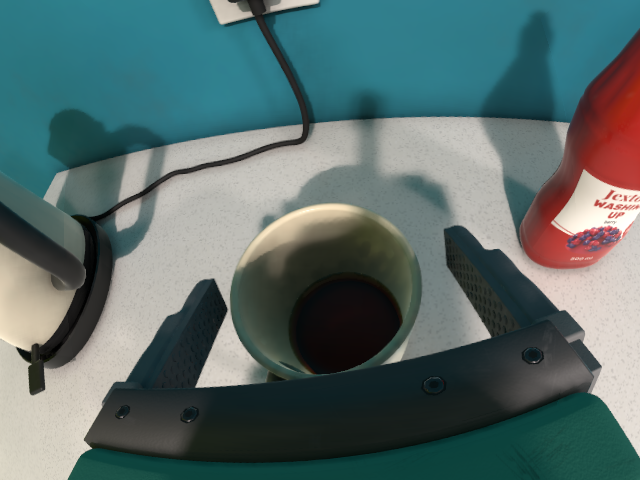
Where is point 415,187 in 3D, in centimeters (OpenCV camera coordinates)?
(7.8, -4.3, 25.6)

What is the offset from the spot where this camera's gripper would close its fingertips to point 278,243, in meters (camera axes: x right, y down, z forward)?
(-0.024, -0.014, 0.005)

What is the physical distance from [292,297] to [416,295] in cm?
9.5

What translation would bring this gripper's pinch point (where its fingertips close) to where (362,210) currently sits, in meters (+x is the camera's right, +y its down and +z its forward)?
(0.014, -0.028, -0.011)

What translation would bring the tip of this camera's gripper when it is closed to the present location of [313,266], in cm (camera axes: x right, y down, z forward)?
(-0.8, 0.0, 3.8)

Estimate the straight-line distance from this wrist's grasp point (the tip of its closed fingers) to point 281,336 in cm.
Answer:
5.3

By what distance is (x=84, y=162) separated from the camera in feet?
1.314

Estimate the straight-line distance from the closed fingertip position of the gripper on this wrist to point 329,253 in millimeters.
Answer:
32

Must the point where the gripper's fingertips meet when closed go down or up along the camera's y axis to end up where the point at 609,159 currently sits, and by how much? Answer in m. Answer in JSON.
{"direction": "up", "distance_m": 0.052}

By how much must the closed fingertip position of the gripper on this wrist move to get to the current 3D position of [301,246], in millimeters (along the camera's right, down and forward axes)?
(-14, -12, 17)

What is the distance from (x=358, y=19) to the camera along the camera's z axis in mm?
215

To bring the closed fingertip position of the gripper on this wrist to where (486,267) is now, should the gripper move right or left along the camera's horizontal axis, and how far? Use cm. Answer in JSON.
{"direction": "right", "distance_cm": 5.4}

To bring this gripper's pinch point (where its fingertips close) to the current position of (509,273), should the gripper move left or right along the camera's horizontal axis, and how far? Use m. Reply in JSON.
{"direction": "right", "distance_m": 0.059}

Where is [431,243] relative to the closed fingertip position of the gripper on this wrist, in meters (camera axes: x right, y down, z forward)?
(0.077, -0.013, 0.078)

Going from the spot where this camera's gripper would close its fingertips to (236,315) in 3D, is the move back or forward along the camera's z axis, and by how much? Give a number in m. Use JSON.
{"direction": "back", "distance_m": 0.022}

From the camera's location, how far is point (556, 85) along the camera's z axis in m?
0.226

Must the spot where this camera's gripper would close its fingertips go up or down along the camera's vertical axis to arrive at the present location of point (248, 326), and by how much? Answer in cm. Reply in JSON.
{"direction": "down", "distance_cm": 2.2}

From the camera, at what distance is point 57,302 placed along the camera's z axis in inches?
8.72

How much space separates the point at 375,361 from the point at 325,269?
94 mm

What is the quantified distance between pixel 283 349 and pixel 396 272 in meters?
0.072
